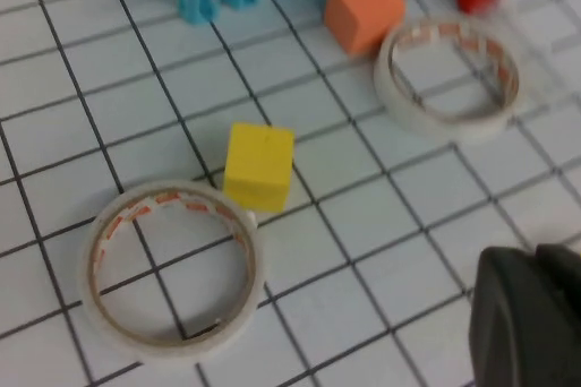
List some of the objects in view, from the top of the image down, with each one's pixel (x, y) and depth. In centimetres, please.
1. white tape ring: [399, 102]; 42.7 cm
2. yellow cube: [258, 169]; 35.1 cm
3. white tape ring: [143, 199]; 35.5 cm

